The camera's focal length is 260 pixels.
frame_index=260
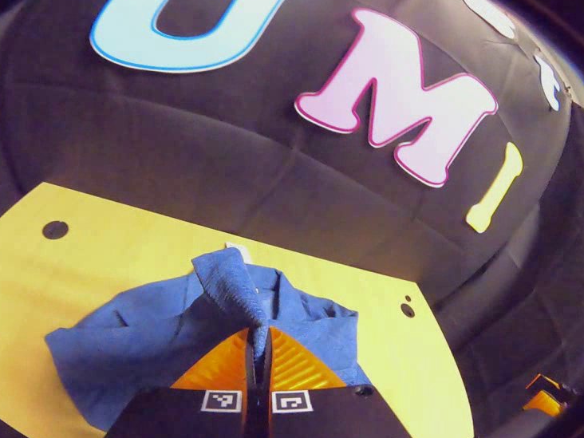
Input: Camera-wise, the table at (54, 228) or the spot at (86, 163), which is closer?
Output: table at (54, 228)
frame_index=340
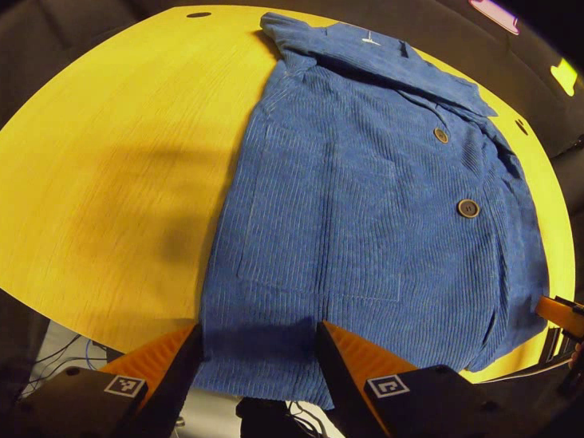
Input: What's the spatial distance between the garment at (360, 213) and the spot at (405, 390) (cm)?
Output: 13.9
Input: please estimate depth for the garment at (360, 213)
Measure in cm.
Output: 18.4
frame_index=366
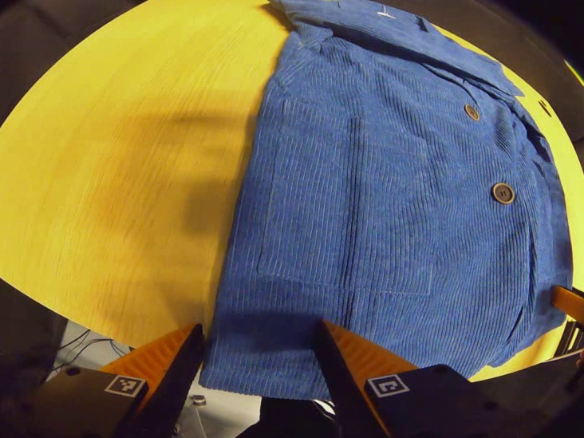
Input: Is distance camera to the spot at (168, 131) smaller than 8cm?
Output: No.
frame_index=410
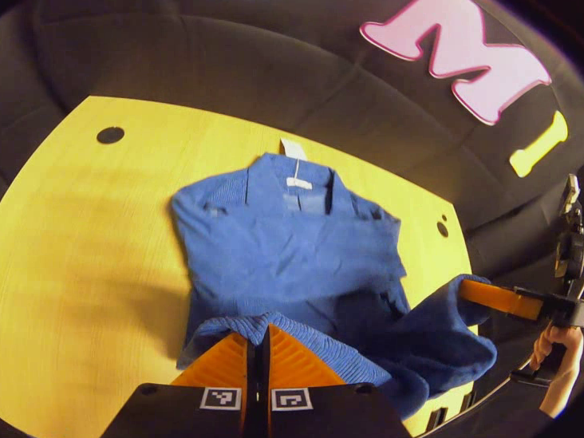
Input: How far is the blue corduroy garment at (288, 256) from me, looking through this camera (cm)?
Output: 37.3
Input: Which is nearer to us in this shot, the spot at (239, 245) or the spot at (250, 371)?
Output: spot at (250, 371)
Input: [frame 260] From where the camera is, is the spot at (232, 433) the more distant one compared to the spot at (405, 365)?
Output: No.
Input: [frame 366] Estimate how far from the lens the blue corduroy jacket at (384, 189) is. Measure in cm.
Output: 16.4
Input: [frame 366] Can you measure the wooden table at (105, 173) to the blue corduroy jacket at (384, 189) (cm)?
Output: 20.4
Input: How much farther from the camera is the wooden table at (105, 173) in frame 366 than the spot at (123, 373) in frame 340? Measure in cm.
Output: 8.6
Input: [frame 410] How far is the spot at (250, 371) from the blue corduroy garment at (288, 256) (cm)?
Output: 28.5
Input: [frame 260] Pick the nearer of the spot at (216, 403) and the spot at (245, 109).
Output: spot at (216, 403)
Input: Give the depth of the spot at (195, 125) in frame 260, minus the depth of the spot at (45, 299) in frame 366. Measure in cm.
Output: 25.5
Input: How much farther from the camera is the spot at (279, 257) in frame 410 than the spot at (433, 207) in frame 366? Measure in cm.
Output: 19.9
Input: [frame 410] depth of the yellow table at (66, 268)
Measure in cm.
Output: 24.0
